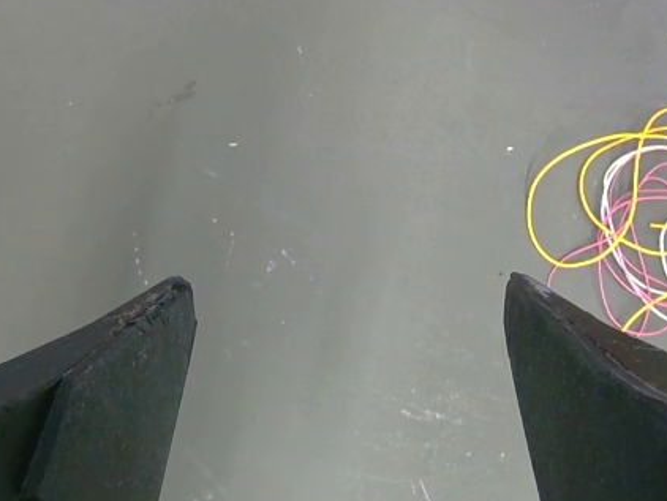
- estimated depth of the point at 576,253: 388 millimeters
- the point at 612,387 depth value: 87 millimeters
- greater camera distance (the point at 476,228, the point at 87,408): The point at 476,228
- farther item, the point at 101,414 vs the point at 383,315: The point at 383,315
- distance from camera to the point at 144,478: 118 millimeters
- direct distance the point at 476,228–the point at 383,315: 79 millimeters
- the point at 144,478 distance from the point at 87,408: 32 millimeters
